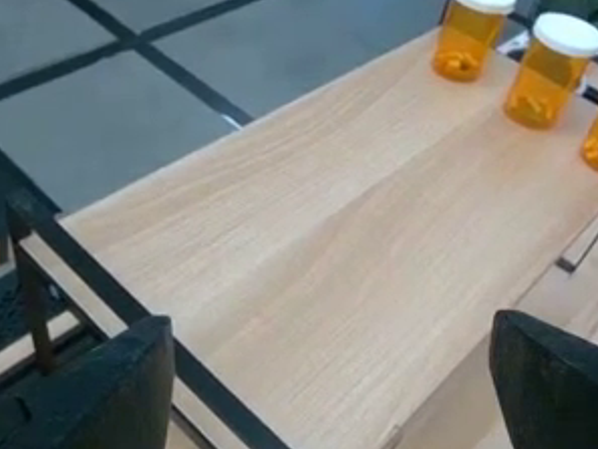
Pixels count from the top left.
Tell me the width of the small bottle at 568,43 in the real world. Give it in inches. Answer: Best guess: 1.5 inches.
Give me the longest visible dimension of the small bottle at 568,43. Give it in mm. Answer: Somewhere around 76 millimetres.
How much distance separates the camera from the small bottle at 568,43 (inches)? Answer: The camera is 16.5 inches from the small bottle at 568,43.
